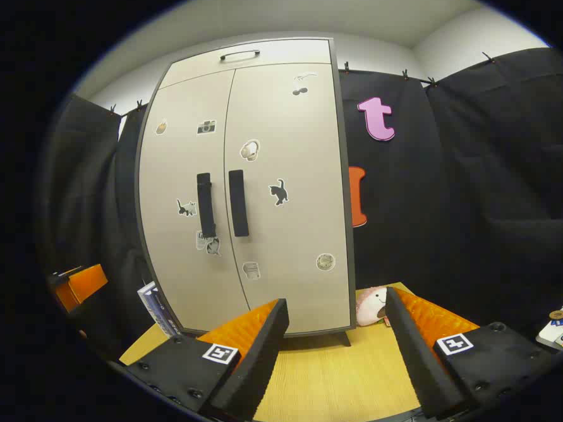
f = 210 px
camera range to the spot at (373, 237): 884 mm
the spot at (501, 172) z distance from camera: 454 mm
depth separation the small pink plush toy @ (371, 304) to the spot at (444, 146): 119 mm
deeper object, the spot at (239, 338) vs the spot at (272, 169): the spot at (272, 169)
